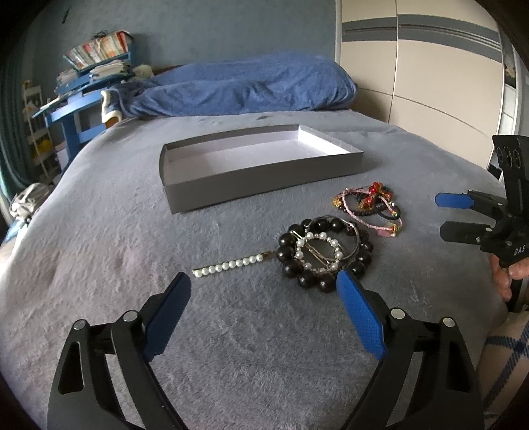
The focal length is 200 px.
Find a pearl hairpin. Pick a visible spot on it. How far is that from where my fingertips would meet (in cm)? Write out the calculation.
Where the fingertips would meet: at (263, 271), depth ≈ 13.1 cm
Pearl hairpin: at (204, 271), depth ≈ 15.3 cm
Forward = object depth − fingertip depth = 15.3 − 13.1 = 2.2 cm
Right of the fingertips ≈ -4.7 cm
Down from the fingertips ≈ 0.7 cm
Total distance = √(forward² + right² + down²) = √(2.2² + (-4.7)² + 0.7²) = 5.2 cm
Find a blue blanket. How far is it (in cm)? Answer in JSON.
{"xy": [287, 81], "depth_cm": 92.3}
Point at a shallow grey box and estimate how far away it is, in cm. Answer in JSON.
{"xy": [210, 169], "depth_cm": 30.8}
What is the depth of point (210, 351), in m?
0.102
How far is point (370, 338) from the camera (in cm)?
6.3
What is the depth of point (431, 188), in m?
0.282
